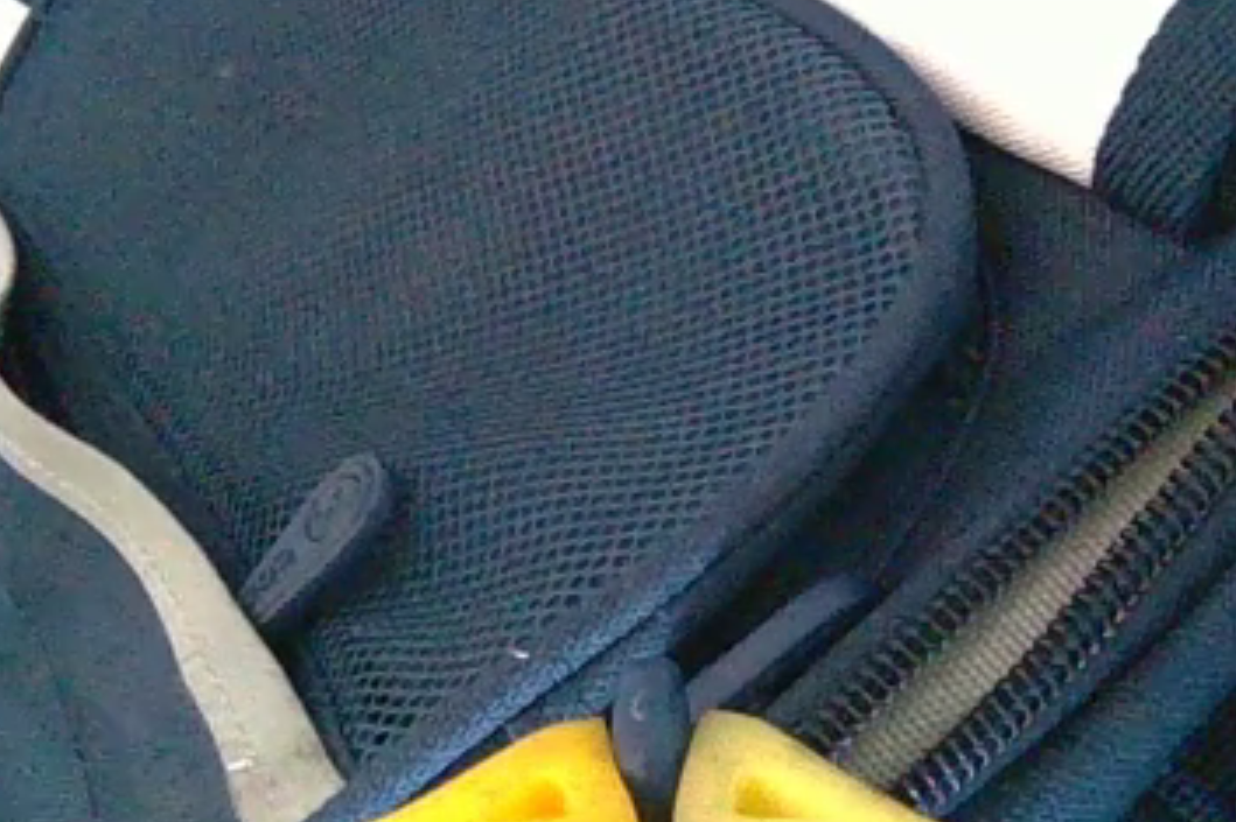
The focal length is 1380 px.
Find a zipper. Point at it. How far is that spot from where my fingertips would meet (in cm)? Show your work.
Where the fingertips would meet: pixel (661, 806), depth ≈ 9.4 cm
Zipper: pixel (978, 673), depth ≈ 12.0 cm
Ahead = object depth − fingertip depth = 12.0 − 9.4 = 2.6 cm
Right of the fingertips ≈ 2.8 cm
Down from the fingertips ≈ -0.2 cm
Straight-line distance = √(ahead² + right² + down²) = √(2.6² + 2.8² + (-0.2)²) = 3.8 cm
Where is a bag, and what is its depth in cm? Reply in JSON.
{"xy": [463, 295], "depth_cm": 16.7}
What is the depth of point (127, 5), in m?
0.25
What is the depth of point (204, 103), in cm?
22.3
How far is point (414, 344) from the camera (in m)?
0.17
